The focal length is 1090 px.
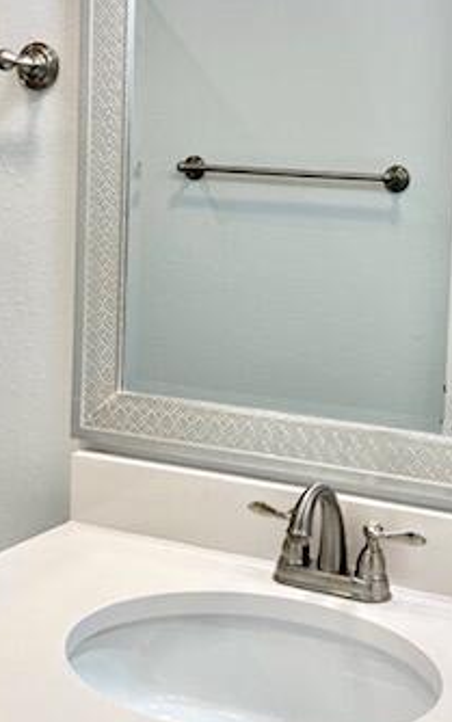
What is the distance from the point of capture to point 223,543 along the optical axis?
1.34 metres

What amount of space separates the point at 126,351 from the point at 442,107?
19.6 inches

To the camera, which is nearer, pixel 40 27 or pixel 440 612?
pixel 440 612

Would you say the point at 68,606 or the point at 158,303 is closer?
the point at 68,606

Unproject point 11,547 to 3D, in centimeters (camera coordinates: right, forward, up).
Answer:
(-28, 143, -24)

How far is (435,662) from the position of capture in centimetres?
108

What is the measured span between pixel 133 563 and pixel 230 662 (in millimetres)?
162

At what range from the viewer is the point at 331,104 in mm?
1260

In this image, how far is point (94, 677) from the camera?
45.8 inches

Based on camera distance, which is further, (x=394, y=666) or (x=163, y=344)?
(x=163, y=344)

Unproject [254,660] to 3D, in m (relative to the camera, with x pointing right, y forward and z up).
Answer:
(0.03, 1.23, -0.33)

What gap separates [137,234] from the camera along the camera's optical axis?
138cm

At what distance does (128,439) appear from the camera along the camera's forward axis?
1.41 m

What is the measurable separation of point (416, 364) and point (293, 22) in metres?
0.42

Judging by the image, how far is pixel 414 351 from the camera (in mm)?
1257

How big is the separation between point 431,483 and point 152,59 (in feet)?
2.01

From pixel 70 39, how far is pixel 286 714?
86 cm

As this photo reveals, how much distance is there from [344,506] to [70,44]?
0.68 meters

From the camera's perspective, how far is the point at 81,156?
1388 millimetres

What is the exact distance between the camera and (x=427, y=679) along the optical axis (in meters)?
1.09

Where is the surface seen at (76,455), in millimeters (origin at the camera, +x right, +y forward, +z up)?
(-194, 1424, -121)
